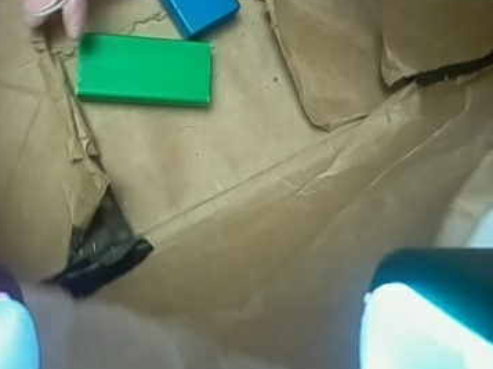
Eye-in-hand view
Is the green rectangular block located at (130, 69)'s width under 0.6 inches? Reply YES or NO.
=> NO
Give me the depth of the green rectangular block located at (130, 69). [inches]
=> 8.2 inches
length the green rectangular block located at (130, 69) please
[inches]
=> 2.4 inches
